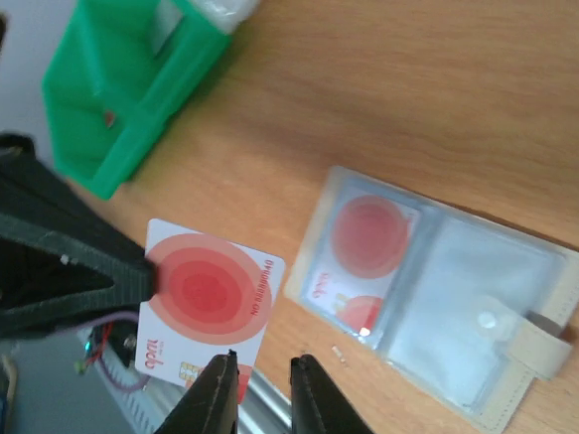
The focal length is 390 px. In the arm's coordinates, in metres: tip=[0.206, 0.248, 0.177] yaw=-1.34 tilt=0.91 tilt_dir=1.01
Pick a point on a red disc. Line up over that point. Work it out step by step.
Red disc: pixel (368, 237)
Spot straight below the gripper: (460, 328)
Offset right in the image ≈ -0.050 m
Offset up in the image ≈ 0.054 m
Image right, in the arm's axes = (cos(yaw), sin(yaw)) = (cos(-1.34), sin(-1.34)) = (0.229, -0.973)
Image up, in the arm's axes = (-sin(yaw), cos(yaw)) = (0.973, 0.229)
Move = offset right × image right + offset up × image up = -0.050 × (0.229, -0.973) + 0.054 × (0.973, 0.229) = (0.041, 0.061) m
Goal = tip + move = (0.206, 0.248) + (0.041, 0.061) = (0.247, 0.309) m
Length of the move = √(0.041² + 0.061²) = 0.073 m
Already lined up (within 0.02 m)? 0.073 ≥ 0.02, so no
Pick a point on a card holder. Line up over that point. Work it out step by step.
Card holder: pixel (473, 307)
Spot straight below the gripper: (460, 328)
Offset right in the image ≈ 0.008 m
Offset up in the image ≈ 0.012 m
Image right, in the arm's axes = (cos(yaw), sin(yaw)) = (cos(-1.34), sin(-1.34)) = (0.229, -0.973)
Image up, in the arm's axes = (-sin(yaw), cos(yaw)) = (0.973, 0.229)
Move = offset right × image right + offset up × image up = 0.008 × (0.229, -0.973) + 0.012 × (0.973, 0.229) = (0.014, -0.005) m
Goal = tip + move = (0.206, 0.248) + (0.014, -0.005) = (0.220, 0.243) m
Length of the move = √(0.014² + (-0.005)²) = 0.015 m
Already lined up (within 0.02 m)? 0.015 < 0.02, so yes
